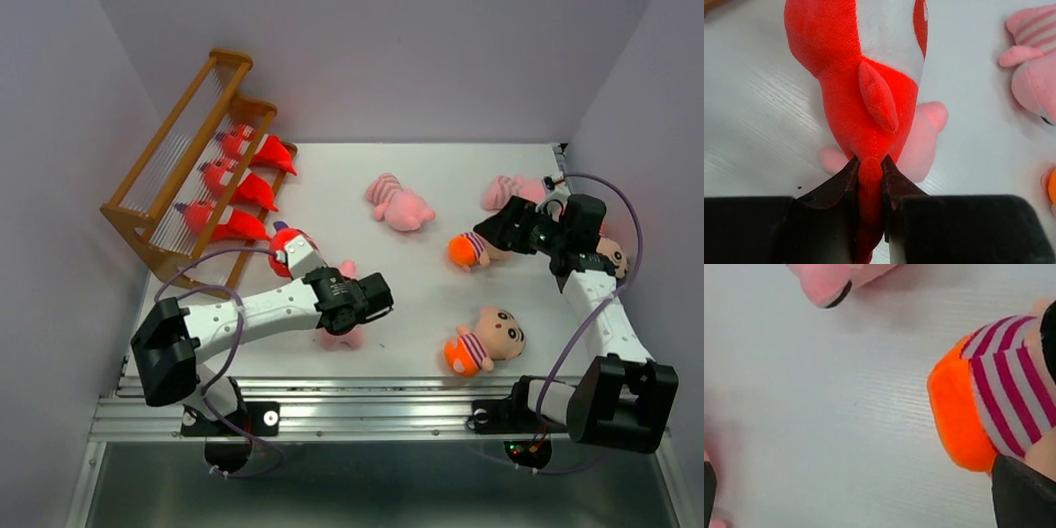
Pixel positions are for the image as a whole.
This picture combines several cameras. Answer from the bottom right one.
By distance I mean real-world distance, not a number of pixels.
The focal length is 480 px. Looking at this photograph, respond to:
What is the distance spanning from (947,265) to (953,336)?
5.3 centimetres

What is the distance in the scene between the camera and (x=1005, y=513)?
0.448 ft

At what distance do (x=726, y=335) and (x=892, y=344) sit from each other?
199 millimetres

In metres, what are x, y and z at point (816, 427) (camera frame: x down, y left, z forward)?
(0.026, 0.052, 0.395)

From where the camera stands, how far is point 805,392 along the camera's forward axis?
1.337ft

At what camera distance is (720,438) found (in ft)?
1.51

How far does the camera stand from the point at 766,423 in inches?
16.86

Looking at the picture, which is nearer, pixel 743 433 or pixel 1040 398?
pixel 1040 398

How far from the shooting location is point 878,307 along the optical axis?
377 millimetres

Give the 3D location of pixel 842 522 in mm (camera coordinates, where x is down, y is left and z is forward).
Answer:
(97, 29, 367)

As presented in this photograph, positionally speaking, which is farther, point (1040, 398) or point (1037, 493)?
point (1040, 398)

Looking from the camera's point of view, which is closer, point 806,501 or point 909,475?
point 909,475

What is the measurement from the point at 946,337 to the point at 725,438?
24.2cm

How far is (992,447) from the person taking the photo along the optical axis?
240 millimetres

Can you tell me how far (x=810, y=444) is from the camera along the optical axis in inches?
15.59

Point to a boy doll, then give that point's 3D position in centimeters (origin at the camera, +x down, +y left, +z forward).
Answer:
(1024, 390), at (-0.2, -6.8, 22.8)

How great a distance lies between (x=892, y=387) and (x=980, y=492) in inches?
3.99

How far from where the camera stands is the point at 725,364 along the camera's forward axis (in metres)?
0.47
